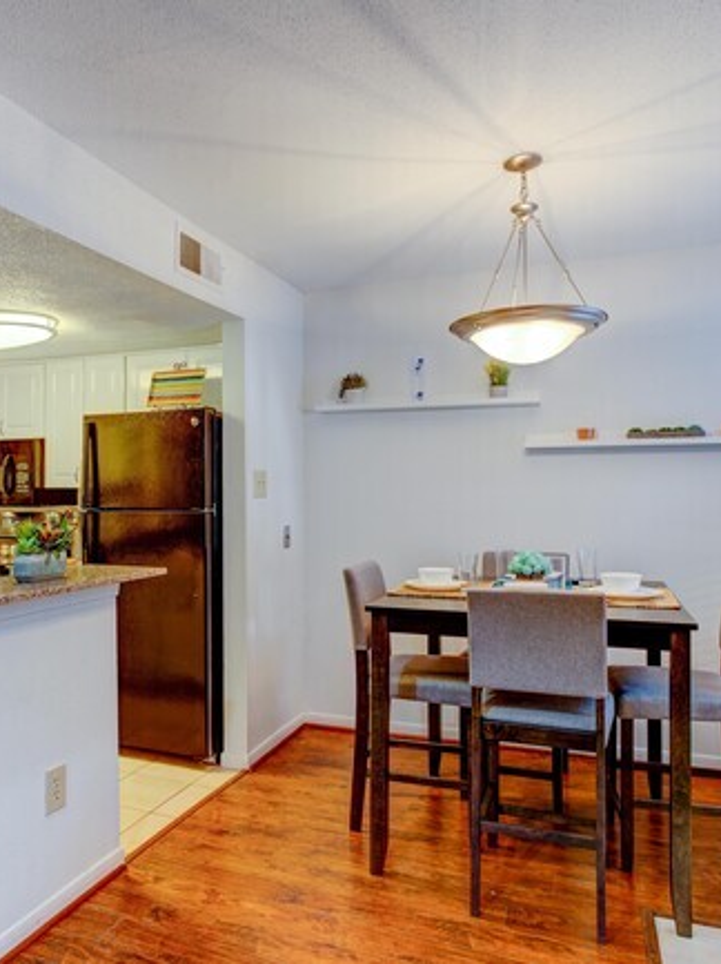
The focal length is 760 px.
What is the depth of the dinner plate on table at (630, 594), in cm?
266.0
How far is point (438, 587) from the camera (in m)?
2.896
